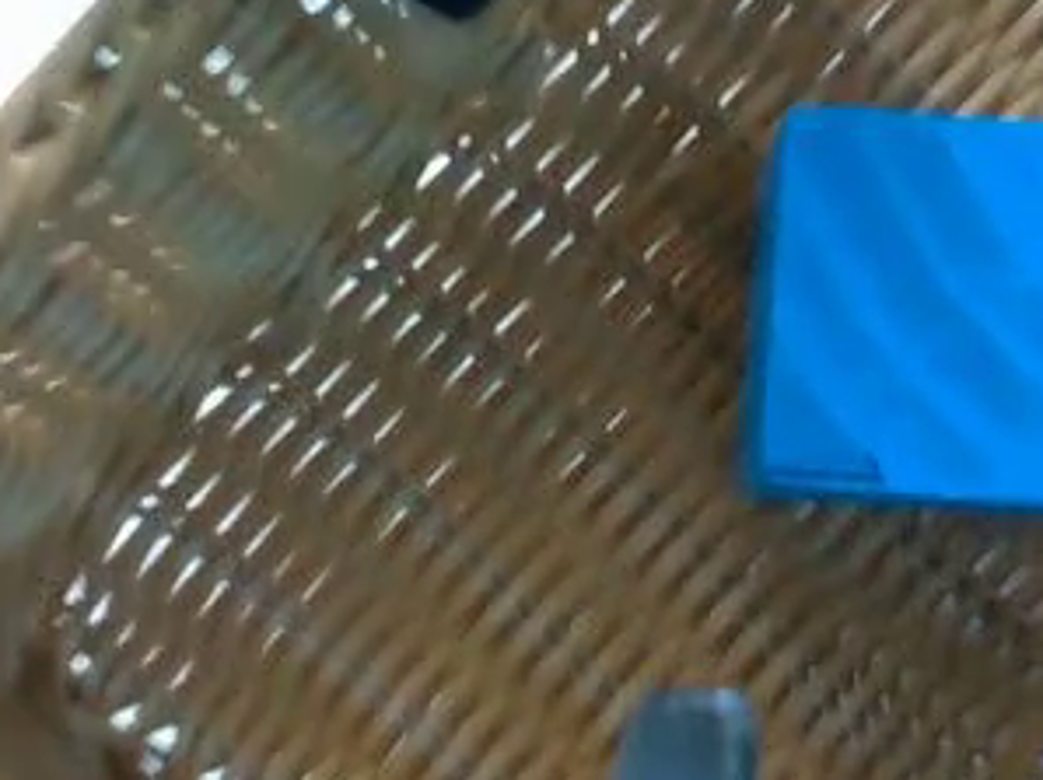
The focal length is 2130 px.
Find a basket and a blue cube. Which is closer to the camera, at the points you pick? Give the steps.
Basket: at (159, 613), depth ≈ 36.2 cm
Blue cube: at (953, 267), depth ≈ 30.3 cm
Depths: 30.3 < 36.2
Answer: blue cube
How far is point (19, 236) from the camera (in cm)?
29.3
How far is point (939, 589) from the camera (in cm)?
37.1
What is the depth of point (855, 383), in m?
0.30
